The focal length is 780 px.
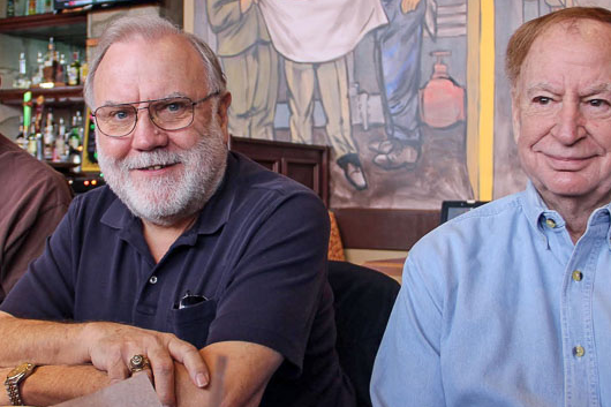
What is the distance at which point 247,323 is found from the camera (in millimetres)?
1398

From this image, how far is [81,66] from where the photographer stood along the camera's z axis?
7.00 metres

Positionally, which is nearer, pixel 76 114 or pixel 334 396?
pixel 334 396

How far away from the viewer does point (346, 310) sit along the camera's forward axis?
1703mm

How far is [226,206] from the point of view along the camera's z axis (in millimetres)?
1671

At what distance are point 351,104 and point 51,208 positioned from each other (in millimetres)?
3689

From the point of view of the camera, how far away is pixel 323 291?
162cm

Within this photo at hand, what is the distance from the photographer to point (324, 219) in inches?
64.4

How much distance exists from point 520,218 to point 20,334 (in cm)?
100

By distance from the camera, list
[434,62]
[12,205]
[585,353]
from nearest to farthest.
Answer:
[585,353]
[12,205]
[434,62]

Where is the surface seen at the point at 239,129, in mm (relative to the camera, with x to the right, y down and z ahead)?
(-515, -572, 6020)

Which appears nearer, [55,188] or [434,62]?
[55,188]

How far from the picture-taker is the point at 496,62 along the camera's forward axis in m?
5.20

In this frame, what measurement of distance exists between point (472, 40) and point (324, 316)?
13.1 feet

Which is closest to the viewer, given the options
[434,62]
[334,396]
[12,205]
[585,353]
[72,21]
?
[585,353]

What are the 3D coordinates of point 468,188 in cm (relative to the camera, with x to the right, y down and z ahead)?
(110, -10, 527)

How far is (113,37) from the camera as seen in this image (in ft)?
5.62

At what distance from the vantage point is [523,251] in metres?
1.43

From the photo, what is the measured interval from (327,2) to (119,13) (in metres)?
1.95

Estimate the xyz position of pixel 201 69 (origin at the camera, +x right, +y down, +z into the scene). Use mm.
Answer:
(-234, -299, 1736)

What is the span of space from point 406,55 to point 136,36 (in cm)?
392

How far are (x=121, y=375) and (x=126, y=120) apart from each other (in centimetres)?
62

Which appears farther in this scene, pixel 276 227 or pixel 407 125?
pixel 407 125
